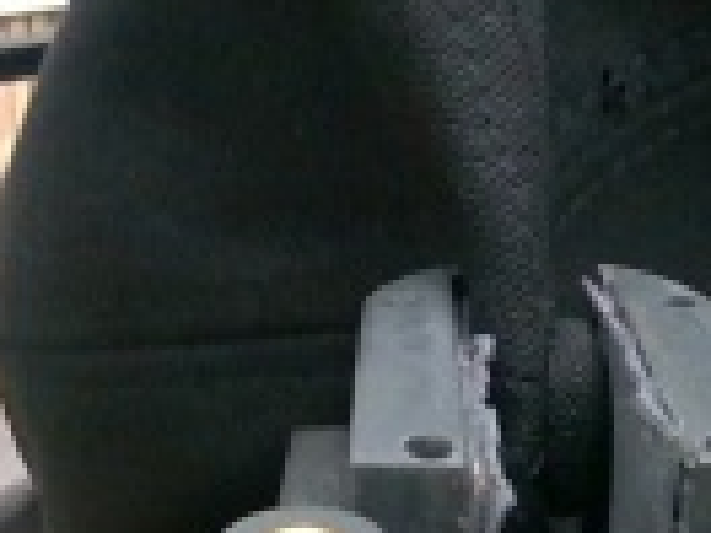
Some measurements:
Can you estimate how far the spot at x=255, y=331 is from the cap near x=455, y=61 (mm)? 42 mm
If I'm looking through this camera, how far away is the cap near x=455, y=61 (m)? 0.116 m
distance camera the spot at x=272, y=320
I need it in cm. 13.9 cm
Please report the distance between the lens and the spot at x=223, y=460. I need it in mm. 141 mm
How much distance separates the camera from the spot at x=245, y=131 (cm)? 13.8 cm
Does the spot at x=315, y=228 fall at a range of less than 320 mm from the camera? yep
